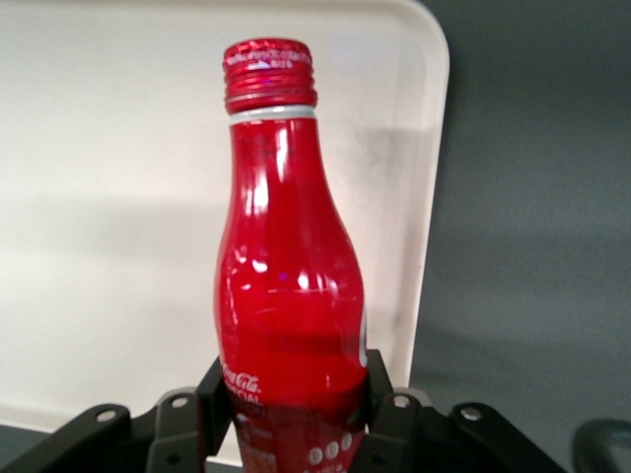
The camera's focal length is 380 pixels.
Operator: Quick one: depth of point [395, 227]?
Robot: Around 21.3cm
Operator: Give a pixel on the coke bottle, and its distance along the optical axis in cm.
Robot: [286, 286], 9.6cm
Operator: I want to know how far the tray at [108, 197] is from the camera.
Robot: Around 23.1cm
